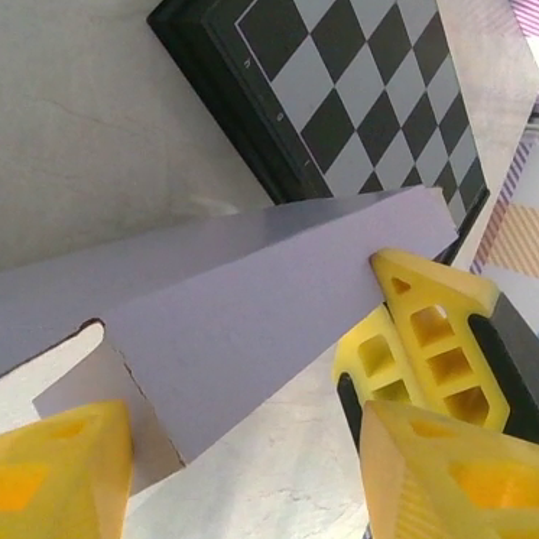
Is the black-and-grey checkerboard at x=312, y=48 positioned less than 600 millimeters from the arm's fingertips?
yes

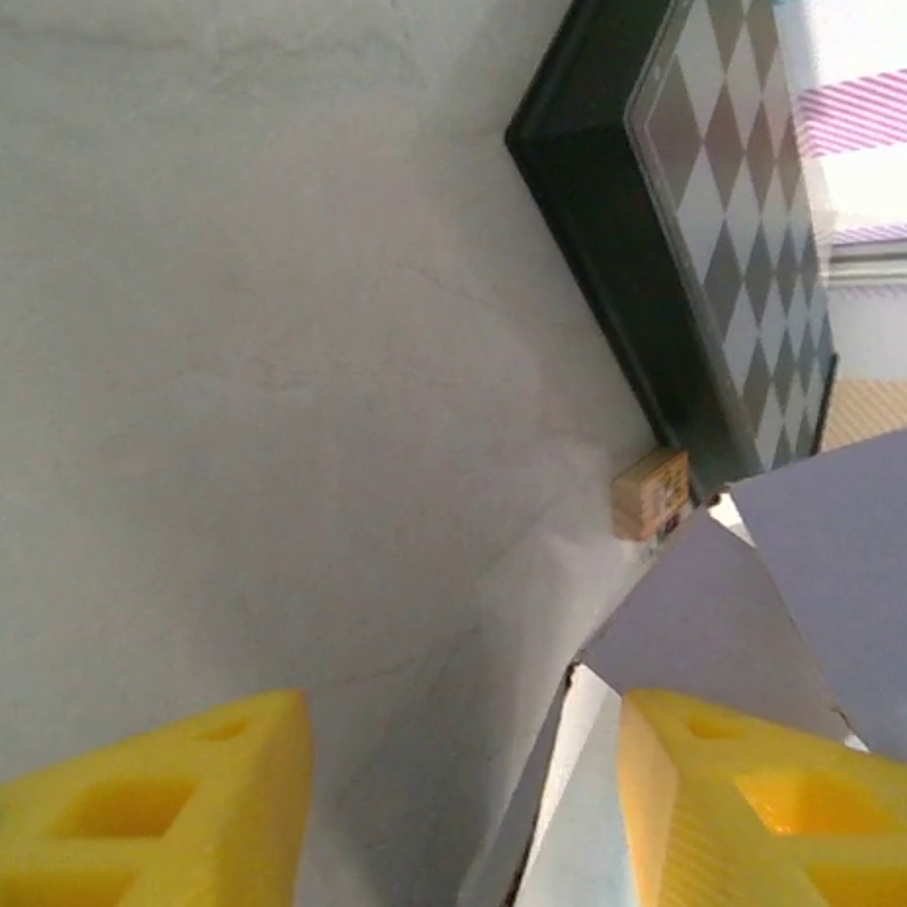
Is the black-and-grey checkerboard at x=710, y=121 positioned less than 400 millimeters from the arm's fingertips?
yes

